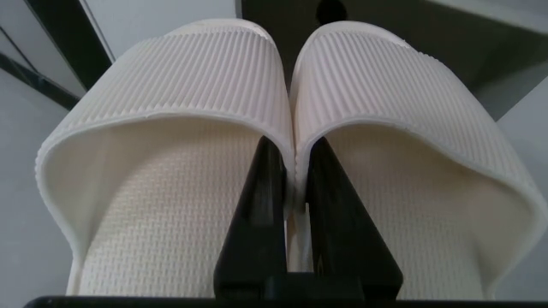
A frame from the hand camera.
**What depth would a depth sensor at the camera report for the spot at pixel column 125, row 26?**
around 0.385m

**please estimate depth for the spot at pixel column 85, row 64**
around 0.660m

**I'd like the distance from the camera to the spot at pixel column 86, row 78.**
around 0.679m

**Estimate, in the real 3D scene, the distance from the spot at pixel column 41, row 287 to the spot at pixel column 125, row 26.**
around 0.673m

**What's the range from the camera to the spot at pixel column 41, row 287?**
around 0.666m

